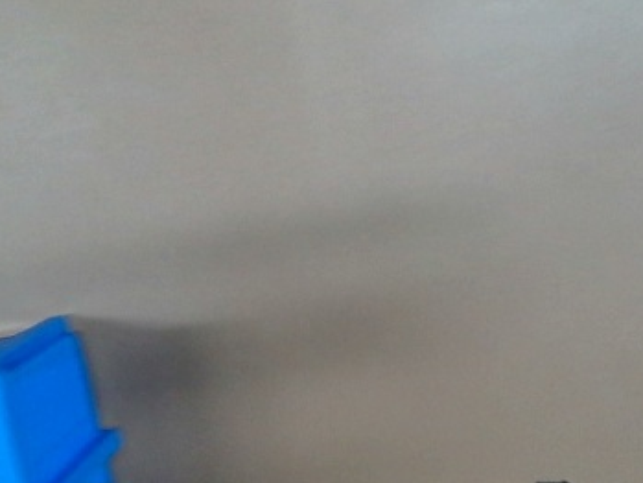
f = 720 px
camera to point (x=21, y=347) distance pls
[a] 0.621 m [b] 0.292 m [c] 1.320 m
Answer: a
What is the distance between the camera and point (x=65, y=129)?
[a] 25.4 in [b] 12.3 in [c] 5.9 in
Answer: a
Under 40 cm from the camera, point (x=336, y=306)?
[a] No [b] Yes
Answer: a
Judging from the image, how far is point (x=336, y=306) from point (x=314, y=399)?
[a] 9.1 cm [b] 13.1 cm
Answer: a
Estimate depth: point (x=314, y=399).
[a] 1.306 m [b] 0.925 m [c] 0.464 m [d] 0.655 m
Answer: d
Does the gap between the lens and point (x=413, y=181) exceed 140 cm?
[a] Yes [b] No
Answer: b
